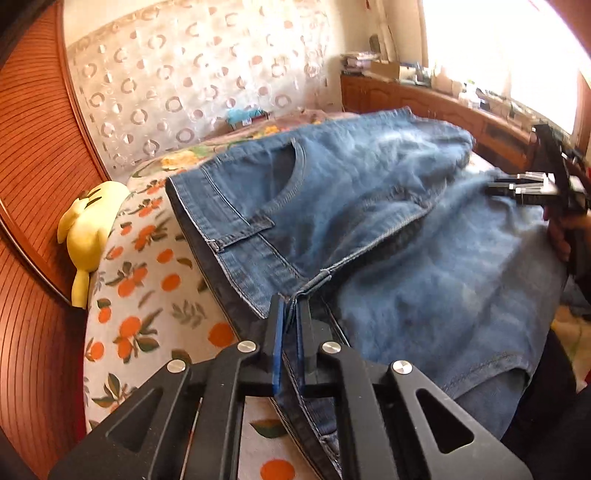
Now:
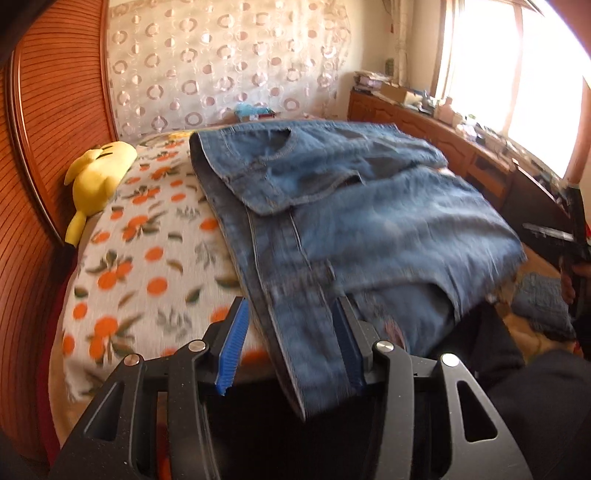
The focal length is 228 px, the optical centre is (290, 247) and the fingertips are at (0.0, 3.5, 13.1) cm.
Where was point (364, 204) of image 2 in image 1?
[418, 253]
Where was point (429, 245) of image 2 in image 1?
[503, 305]
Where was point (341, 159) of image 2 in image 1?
[371, 180]
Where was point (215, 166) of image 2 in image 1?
[199, 223]
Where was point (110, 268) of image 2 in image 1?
[118, 400]
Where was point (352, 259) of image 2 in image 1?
[430, 371]
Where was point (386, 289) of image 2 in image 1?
[465, 395]
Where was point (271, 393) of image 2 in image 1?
out of view
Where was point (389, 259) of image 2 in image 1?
[468, 351]
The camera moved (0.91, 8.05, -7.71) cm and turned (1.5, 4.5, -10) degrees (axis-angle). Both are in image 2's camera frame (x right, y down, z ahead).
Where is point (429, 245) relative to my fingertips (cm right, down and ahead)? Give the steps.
Match in image 1: (503, 305)
Lens distortion: too large to triangulate
Depth ≈ 20.2 cm
Right of the camera ≈ 14.2 cm
Down from the camera ≈ -0.2 cm
From the fingertips = (right, down, depth) − fingertips = (14.2, -0.2, 20.2) − (0.0, 3.5, 13.1) = (14.2, -3.7, 7.1) cm
Between the fingers? no
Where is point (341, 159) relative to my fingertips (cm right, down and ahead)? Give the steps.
Match in image 1: (371, 180)
Lens distortion: too large to triangulate
Depth ≈ 30.7 cm
Right of the camera ≈ 7.4 cm
Down from the camera ≈ -12.8 cm
From the fingertips = (right, down, depth) − fingertips = (7.4, -12.8, 30.7) − (0.0, 3.5, 13.1) = (7.4, -16.3, 17.6) cm
Between the fingers? no
